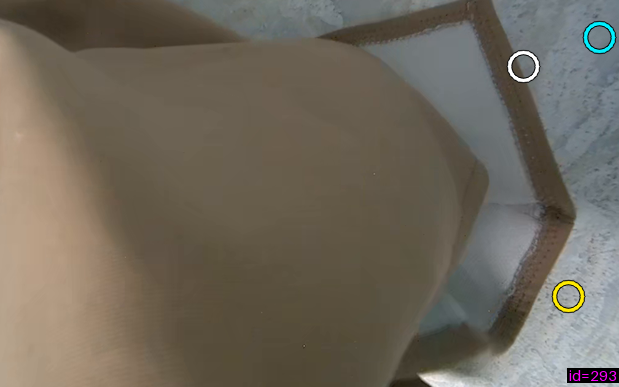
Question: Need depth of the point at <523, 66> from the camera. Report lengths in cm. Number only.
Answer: 21.3

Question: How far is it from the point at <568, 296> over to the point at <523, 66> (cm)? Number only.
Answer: 10.0

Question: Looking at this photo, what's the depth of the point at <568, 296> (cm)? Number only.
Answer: 21.0

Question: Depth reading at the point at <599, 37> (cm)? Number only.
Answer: 20.8

